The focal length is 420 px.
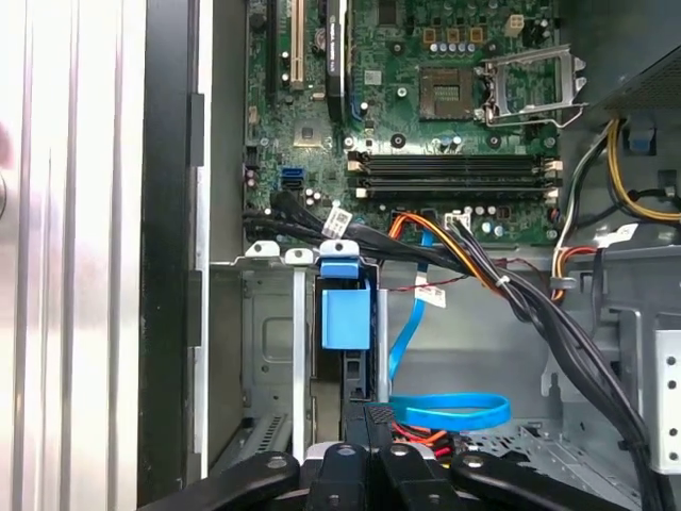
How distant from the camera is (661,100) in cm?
28.4

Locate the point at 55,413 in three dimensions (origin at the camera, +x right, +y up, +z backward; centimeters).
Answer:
(-23.4, -12.7, -34.7)

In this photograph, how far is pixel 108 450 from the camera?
0.34 meters

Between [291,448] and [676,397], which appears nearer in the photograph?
[676,397]

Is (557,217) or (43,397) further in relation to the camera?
(43,397)

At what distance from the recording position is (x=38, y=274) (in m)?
0.35

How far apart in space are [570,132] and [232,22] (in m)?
0.27

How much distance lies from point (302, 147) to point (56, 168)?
21.3 centimetres

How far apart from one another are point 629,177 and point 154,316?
36.1 centimetres

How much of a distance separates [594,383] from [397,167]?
190 mm

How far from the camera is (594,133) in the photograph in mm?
334

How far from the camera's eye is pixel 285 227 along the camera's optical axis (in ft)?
0.92

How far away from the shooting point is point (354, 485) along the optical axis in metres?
0.10

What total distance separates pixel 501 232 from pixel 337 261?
0.598ft

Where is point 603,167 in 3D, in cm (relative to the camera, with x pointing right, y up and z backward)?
(21.0, 7.3, -33.1)

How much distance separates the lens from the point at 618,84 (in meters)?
0.27

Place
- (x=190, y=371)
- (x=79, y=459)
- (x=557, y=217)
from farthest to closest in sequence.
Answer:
1. (x=79, y=459)
2. (x=557, y=217)
3. (x=190, y=371)

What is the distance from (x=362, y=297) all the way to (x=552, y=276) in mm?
194

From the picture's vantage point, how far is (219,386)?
26.6 cm

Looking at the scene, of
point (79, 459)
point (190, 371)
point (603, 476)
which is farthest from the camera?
point (79, 459)

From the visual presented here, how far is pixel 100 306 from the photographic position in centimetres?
35.0

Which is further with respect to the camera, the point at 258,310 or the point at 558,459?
the point at 258,310

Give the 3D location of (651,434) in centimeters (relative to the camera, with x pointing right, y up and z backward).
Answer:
(13.6, -7.6, -18.1)
